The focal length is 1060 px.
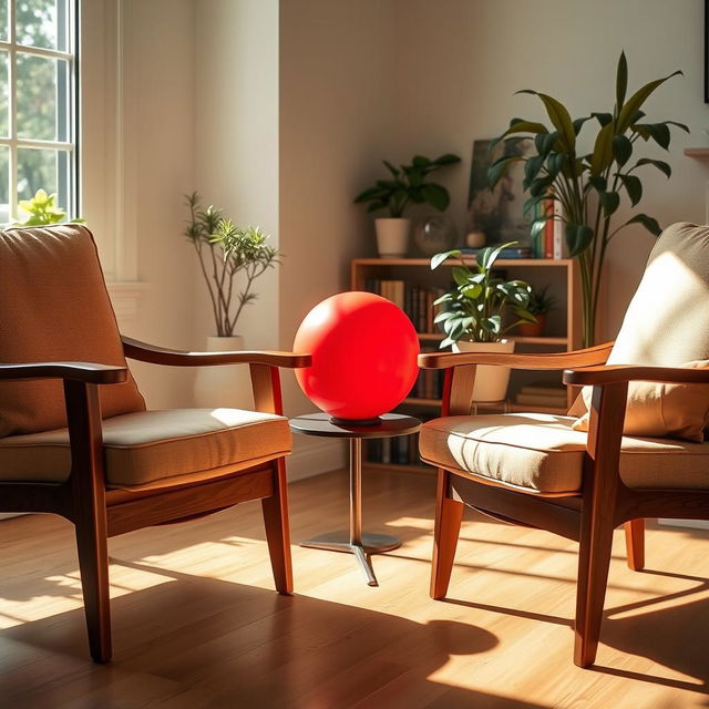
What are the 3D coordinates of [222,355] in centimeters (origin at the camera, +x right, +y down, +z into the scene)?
(-34, 0, 272)

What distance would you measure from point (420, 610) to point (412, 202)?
2414 mm

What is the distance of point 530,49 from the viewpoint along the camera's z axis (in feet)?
15.1

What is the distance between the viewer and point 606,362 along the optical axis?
2.85 m

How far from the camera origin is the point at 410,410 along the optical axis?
493 centimetres

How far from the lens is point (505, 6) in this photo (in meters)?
4.66

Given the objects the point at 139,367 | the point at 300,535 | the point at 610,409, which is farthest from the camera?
the point at 139,367

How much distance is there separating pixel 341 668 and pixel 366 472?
7.89 ft

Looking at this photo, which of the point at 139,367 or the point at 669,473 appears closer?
the point at 669,473

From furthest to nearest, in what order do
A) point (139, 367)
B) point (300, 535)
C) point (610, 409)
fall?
point (139, 367), point (300, 535), point (610, 409)

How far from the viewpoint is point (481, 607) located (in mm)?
2689

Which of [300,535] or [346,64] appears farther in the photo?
[346,64]

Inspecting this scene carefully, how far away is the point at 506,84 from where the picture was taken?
4.66 m

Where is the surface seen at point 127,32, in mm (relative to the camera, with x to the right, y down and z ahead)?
(-860, -1221, 4035)

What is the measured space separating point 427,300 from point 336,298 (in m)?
1.63

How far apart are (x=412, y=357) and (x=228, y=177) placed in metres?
1.67

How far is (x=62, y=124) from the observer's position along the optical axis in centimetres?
392

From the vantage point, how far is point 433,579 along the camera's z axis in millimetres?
2754

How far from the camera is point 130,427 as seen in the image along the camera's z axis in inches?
98.4

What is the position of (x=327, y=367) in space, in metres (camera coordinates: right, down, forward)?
(-0.08, 0.04, 2.95)

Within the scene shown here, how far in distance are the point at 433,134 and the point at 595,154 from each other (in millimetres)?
1059

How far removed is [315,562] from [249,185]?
5.88 ft

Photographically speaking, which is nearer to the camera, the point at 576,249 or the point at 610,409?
the point at 610,409
